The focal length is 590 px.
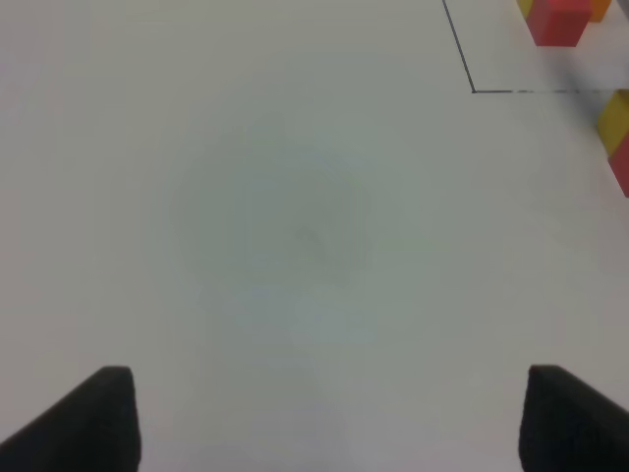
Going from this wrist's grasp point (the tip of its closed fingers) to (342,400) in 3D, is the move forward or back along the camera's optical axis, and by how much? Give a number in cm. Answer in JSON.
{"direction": "forward", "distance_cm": 21.8}

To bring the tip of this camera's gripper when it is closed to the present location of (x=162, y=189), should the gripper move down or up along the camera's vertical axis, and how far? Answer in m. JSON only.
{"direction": "up", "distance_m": 0.066}

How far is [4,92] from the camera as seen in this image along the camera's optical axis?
1.537 feet

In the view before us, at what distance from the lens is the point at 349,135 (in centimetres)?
46.7

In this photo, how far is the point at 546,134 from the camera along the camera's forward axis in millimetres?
481

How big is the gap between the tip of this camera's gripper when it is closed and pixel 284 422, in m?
0.222

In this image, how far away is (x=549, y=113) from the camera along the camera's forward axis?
0.495 meters

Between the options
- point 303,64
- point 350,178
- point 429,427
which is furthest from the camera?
point 303,64

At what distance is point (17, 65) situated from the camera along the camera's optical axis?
0.488m

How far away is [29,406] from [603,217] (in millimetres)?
393

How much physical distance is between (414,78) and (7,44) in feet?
1.125

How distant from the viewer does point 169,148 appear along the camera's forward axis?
0.447 meters

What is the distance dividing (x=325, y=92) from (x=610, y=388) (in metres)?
0.301

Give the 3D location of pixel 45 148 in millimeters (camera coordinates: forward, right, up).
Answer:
(438, -200, 66)

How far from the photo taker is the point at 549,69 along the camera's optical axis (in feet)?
1.736

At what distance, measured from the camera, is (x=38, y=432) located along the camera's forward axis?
3.55 inches

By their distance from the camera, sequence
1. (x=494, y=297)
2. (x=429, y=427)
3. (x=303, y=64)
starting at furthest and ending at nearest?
(x=303, y=64) > (x=494, y=297) > (x=429, y=427)

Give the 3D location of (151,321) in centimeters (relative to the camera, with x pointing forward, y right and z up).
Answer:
(36.3, -10.2, -4.9)

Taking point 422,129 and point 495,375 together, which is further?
point 422,129

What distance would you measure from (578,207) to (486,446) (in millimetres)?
199

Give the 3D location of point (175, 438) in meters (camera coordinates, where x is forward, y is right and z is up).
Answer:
(0.323, -0.078, -0.107)

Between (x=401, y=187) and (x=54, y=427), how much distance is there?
36.8 cm

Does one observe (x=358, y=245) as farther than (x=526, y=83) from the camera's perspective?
No

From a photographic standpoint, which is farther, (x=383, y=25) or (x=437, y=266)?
(x=383, y=25)

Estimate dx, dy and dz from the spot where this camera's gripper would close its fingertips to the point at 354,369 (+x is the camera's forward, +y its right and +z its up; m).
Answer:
(0.230, 0.017, -0.047)

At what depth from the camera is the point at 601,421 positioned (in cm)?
9.6

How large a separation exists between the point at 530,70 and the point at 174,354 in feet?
1.271
